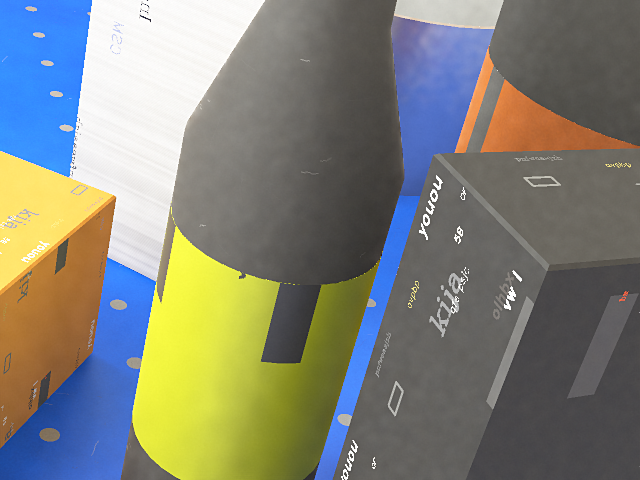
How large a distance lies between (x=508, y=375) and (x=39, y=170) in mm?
232

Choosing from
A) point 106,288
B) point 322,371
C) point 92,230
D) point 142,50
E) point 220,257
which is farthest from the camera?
point 106,288

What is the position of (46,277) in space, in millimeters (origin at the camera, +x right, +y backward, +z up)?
(-87, -372, -12)

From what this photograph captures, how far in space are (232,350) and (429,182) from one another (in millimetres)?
92

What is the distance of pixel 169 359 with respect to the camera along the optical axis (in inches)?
12.78

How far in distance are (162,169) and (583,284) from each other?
272mm

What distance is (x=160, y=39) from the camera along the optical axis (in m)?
0.440

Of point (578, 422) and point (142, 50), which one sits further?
point (142, 50)

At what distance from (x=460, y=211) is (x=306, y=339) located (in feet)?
0.295

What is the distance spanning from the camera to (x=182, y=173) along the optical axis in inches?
12.05

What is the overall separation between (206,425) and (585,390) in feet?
0.408

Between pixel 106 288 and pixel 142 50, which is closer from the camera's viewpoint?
pixel 142 50

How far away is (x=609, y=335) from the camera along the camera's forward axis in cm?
23.1

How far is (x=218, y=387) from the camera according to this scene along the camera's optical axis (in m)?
0.319

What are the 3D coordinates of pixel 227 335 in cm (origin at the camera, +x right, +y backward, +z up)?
(-2.4, -31.0, -2.5)

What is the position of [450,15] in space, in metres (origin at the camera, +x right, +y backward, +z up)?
(0.078, -0.702, 0.135)

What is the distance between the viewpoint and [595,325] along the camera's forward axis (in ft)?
0.744

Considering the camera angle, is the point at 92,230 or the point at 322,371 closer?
the point at 322,371

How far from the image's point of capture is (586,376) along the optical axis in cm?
23.5

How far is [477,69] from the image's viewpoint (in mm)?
572

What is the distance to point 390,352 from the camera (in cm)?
26.1

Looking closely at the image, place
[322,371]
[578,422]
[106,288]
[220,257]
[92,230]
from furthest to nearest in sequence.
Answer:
1. [106,288]
2. [92,230]
3. [322,371]
4. [220,257]
5. [578,422]

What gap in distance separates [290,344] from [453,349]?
0.264 ft
